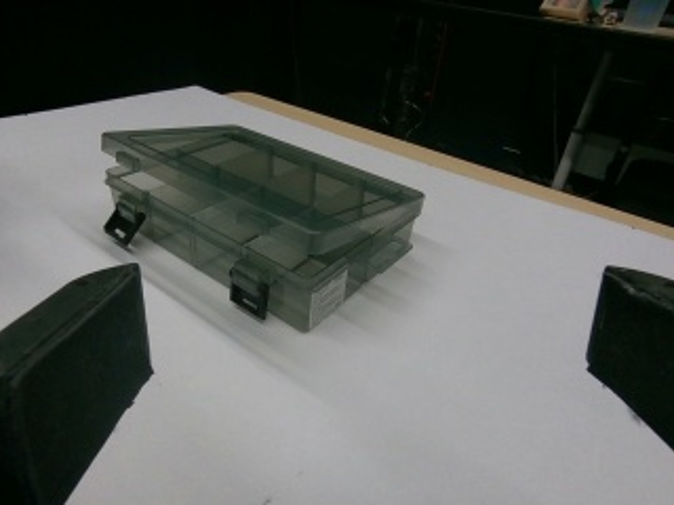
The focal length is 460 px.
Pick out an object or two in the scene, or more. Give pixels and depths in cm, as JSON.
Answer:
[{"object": "box", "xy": [262, 215], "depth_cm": 25.0}]

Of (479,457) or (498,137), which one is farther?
(498,137)

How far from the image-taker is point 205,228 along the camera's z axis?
28.0 cm

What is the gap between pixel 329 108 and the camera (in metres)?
1.760

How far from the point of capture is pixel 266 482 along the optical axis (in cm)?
19.3

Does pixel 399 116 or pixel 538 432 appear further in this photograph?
pixel 399 116

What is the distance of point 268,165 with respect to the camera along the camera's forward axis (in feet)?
1.314

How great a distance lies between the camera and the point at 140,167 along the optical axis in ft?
0.984

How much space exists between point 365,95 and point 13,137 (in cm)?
136.2

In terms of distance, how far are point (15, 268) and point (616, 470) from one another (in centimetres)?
36.2

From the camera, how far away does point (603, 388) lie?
0.255 m

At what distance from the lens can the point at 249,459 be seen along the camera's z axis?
0.659 ft

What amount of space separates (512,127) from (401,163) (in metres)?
1.568

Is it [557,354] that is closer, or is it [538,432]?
[538,432]

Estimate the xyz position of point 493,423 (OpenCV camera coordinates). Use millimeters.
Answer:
(78, 85, 229)

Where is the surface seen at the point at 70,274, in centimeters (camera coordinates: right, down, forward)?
(-17.4, 1.4, 29.4)

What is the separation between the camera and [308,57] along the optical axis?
170.4 centimetres

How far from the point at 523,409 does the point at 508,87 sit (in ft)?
5.984
